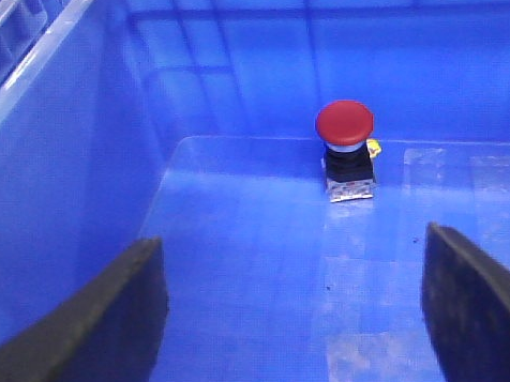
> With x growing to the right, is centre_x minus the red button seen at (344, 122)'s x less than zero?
Yes.
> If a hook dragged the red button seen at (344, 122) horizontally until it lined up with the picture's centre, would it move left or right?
Left.
